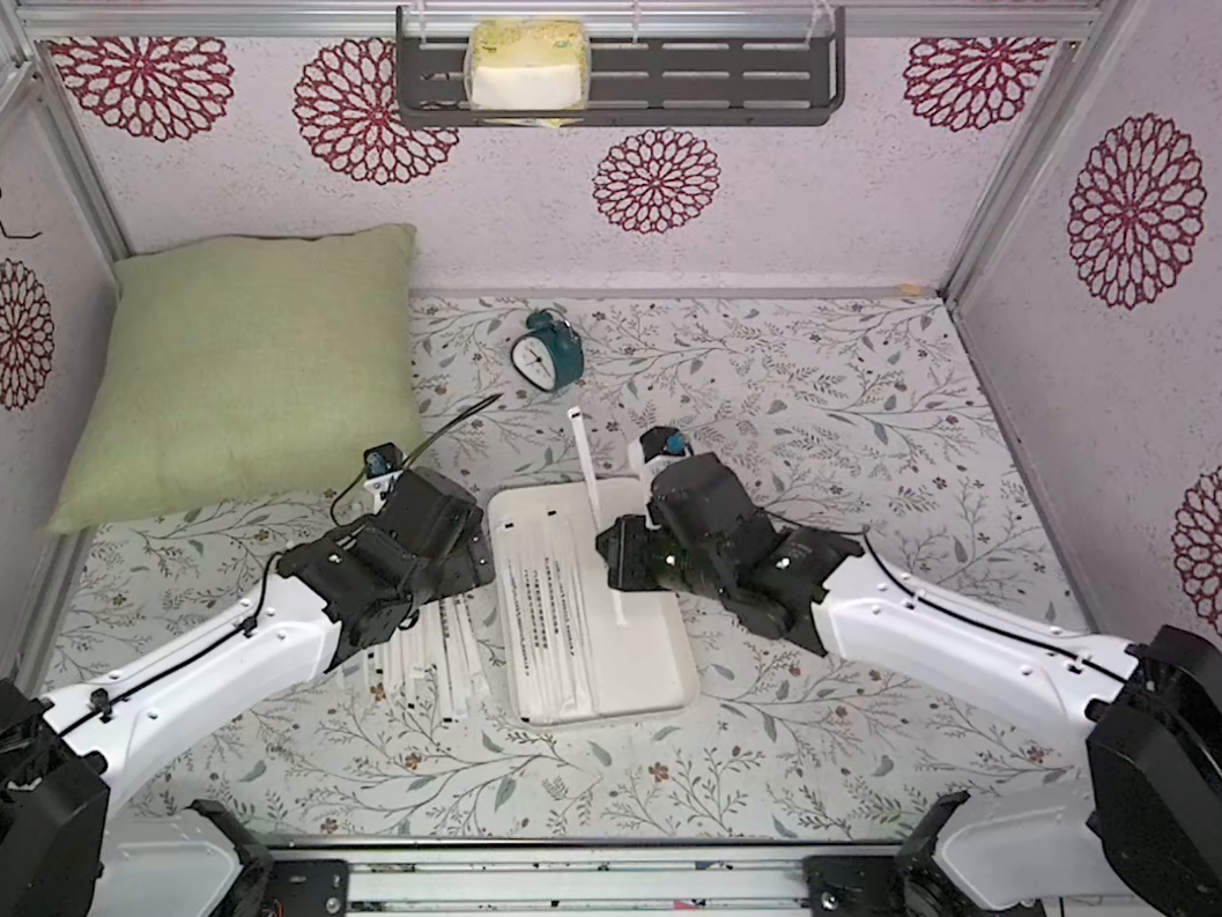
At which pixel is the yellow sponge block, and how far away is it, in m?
(537, 71), 0.924 m
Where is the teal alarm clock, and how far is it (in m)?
(549, 354), 1.082 m
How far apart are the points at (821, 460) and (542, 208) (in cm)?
49.2
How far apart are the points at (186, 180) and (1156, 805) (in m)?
1.129
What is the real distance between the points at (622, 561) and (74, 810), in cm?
46.1
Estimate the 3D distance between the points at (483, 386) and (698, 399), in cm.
28.2
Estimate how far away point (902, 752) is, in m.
0.843
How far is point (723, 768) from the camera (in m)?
0.836
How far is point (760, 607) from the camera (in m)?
0.613
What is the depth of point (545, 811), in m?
0.810
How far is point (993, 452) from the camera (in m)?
1.079
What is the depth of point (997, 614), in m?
0.519
